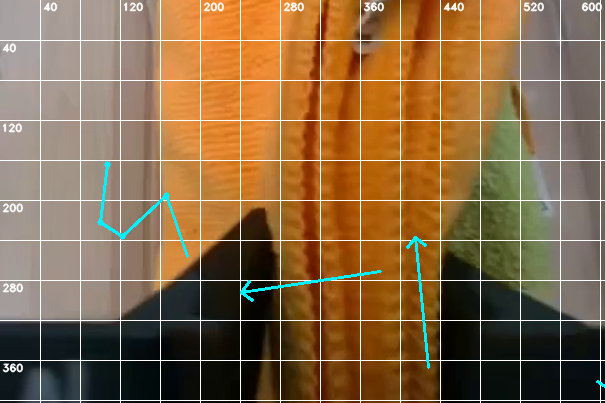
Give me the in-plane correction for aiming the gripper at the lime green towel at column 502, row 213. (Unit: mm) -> right by 42 mm and up by 10 mm
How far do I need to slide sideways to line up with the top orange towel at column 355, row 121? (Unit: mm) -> right by 6 mm
